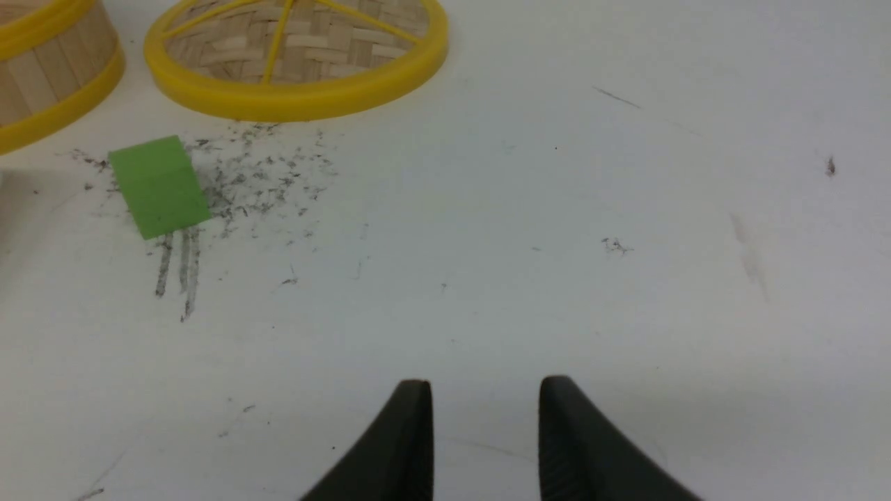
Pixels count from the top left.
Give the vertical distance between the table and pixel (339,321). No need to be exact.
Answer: 0 mm.
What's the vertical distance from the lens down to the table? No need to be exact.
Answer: 219 mm.
